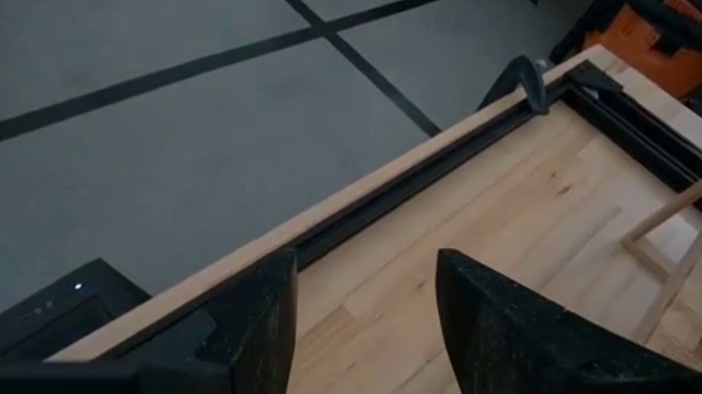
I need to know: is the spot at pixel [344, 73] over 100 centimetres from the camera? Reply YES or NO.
YES

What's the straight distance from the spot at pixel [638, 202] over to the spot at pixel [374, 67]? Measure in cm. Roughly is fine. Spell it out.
one hundred forty-seven centimetres

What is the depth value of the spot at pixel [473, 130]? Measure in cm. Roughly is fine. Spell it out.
fifty-two centimetres

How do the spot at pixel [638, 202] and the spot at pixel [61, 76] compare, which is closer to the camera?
the spot at pixel [638, 202]

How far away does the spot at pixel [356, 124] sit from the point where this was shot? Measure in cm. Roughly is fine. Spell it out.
one hundred sixty-six centimetres

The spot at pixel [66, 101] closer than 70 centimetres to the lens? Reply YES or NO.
NO

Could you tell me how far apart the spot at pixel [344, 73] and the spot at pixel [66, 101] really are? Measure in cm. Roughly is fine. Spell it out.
ninety-four centimetres

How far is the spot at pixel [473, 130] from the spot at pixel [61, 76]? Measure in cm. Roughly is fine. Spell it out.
one hundred thirty-nine centimetres

